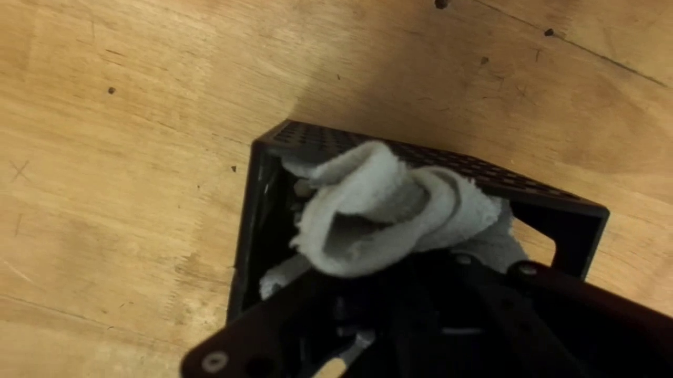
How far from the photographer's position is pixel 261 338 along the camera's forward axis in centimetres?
9.0

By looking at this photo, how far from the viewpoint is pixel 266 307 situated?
0.333 ft

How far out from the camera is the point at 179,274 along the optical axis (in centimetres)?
28.1

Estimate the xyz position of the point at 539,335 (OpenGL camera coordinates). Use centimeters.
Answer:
(4.4, -3.2, -8.5)

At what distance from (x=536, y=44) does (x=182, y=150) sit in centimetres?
25.4

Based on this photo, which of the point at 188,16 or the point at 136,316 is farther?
the point at 136,316

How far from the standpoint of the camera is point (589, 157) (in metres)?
0.283

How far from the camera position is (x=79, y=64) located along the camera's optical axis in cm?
25.0

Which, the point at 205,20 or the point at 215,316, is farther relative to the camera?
the point at 215,316

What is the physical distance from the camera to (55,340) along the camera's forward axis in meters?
0.285

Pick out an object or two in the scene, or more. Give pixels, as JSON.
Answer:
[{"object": "towel", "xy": [376, 193]}]

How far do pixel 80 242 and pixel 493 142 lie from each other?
0.302 metres

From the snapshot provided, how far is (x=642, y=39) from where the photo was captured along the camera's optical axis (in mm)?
269

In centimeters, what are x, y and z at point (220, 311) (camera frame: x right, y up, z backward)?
(-8.8, -9.0, -28.8)

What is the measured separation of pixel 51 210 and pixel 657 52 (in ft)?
1.434

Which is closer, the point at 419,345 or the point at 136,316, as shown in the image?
the point at 419,345

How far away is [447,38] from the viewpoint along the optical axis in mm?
261

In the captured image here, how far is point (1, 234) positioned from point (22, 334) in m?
0.076
